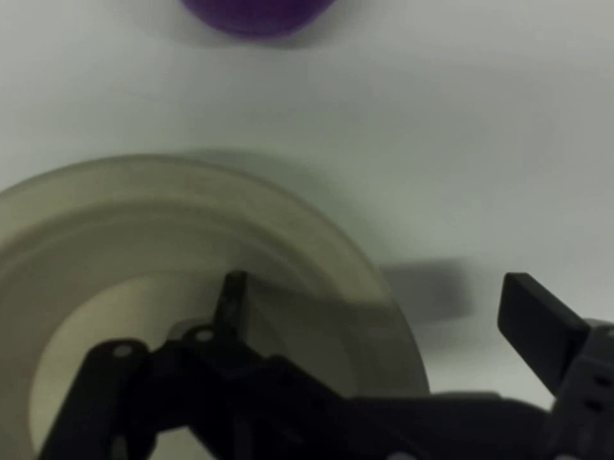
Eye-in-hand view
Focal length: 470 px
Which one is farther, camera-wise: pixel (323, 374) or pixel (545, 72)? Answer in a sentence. From the camera's viewpoint, the farther of pixel (323, 374) and pixel (545, 72) is pixel (545, 72).
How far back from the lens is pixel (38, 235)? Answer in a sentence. Along the camera's viewing axis, pixel (38, 235) is 0.134 meters out.
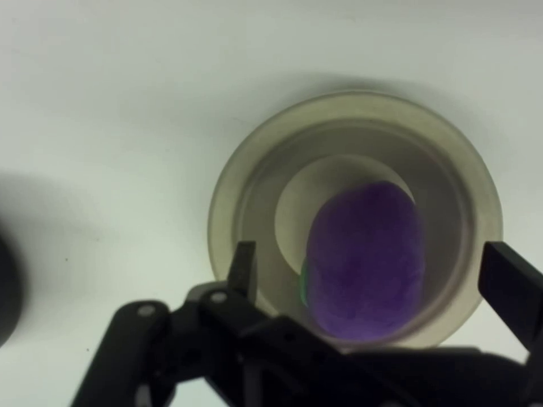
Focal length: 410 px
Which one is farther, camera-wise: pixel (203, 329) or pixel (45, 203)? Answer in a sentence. From the camera's viewpoint, the farther of pixel (203, 329) and pixel (45, 203) is pixel (45, 203).
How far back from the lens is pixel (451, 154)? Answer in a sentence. Along the camera's viewing axis, pixel (451, 154) is 0.211 meters out.
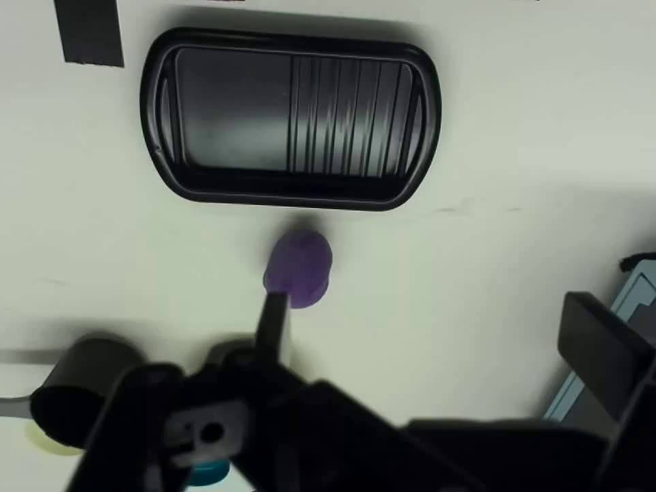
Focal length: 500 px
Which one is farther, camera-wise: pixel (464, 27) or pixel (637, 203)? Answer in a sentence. From the camera's viewpoint, the farther of pixel (464, 27) and pixel (637, 203) is pixel (637, 203).
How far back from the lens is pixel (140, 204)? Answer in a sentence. Along the camera's viewing axis, pixel (140, 204) is 0.503 meters out.
